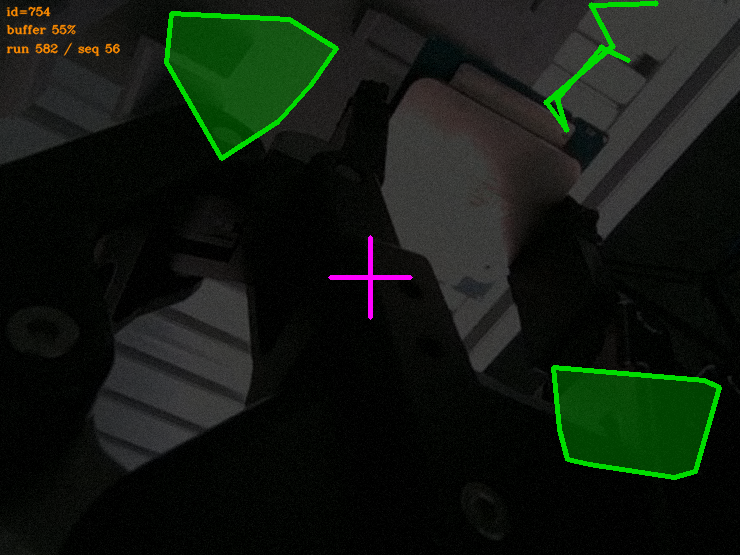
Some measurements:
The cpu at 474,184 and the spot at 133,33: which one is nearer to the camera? The cpu at 474,184
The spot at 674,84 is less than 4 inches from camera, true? No
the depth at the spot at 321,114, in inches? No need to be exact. Around 11 inches
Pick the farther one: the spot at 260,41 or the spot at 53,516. The spot at 260,41
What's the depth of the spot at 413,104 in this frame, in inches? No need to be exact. Around 6 inches
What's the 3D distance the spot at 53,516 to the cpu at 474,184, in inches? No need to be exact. Around 4 inches
